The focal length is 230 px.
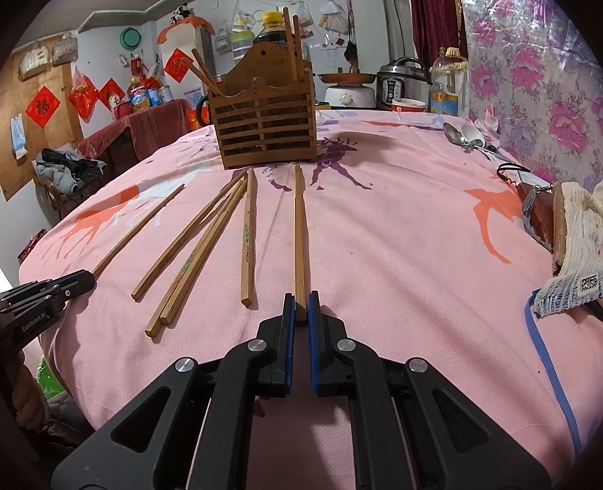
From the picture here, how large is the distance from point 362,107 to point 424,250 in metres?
0.860

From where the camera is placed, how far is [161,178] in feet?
1.095

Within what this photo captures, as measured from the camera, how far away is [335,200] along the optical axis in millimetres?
216

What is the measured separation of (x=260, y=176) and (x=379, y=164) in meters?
0.155

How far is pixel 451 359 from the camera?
8.5 cm

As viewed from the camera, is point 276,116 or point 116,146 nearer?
point 276,116

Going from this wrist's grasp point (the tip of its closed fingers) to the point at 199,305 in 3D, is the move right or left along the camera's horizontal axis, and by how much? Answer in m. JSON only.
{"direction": "left", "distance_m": 0.066}

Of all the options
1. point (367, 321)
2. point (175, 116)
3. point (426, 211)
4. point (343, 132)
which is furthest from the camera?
point (175, 116)

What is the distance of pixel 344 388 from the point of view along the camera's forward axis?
62 mm

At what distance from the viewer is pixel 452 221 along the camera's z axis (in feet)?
0.559

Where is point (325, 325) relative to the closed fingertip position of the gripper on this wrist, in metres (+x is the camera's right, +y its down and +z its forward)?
(0.009, -0.001, -0.036)

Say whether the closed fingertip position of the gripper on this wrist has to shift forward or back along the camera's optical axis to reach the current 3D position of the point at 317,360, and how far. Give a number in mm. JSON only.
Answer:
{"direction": "back", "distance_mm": 57}

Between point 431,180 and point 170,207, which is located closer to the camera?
point 431,180

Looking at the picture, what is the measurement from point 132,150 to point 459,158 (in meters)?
2.035

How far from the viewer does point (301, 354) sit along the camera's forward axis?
103 mm

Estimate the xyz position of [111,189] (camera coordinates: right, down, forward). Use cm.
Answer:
(-42.8, -11.5, 38.3)

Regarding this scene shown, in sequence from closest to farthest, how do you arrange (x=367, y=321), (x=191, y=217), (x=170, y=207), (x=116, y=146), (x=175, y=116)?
1. (x=367, y=321)
2. (x=191, y=217)
3. (x=170, y=207)
4. (x=116, y=146)
5. (x=175, y=116)

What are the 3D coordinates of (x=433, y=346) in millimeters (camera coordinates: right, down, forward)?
(66, 53, 94)

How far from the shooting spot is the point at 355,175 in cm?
25.8

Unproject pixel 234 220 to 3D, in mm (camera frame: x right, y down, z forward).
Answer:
(-63, -19, 210)

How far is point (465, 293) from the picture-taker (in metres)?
0.114

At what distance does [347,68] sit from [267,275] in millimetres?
2582

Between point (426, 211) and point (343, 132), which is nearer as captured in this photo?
point (426, 211)

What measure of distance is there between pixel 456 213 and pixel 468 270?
7.3 cm

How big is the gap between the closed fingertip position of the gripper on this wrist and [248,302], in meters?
0.032

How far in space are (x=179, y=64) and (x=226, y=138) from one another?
2611 mm

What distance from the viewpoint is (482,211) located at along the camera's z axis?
16.7 centimetres
